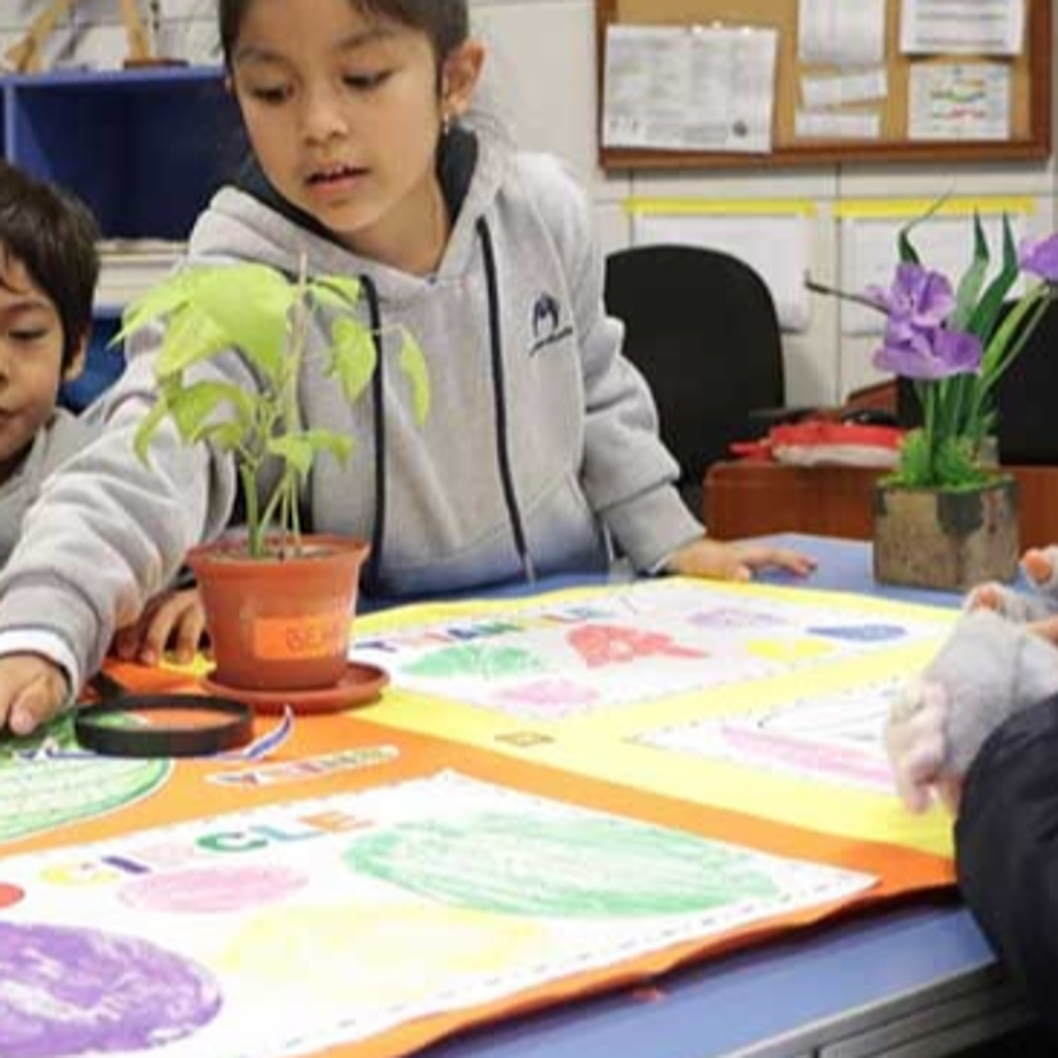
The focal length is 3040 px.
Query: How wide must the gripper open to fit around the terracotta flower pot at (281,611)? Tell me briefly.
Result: 0.10 m
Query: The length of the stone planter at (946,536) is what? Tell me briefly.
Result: 0.10 m.
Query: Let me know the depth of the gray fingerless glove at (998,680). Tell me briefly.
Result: 1.57 m, roughly.
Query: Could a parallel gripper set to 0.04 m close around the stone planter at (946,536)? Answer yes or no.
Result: no
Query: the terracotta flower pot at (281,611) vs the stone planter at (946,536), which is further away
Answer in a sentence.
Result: The stone planter is further away.
